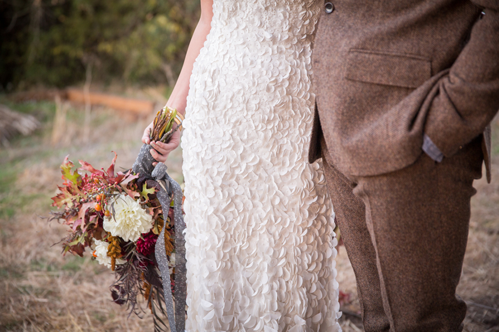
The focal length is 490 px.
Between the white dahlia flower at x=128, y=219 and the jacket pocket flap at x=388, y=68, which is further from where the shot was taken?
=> The white dahlia flower is more distant.
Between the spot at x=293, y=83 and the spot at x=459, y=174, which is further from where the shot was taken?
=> The spot at x=293, y=83 is more distant.
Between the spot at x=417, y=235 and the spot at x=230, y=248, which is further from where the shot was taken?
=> The spot at x=230, y=248 is more distant.
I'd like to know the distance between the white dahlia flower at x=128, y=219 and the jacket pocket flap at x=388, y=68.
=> Best guess: 0.641 meters.
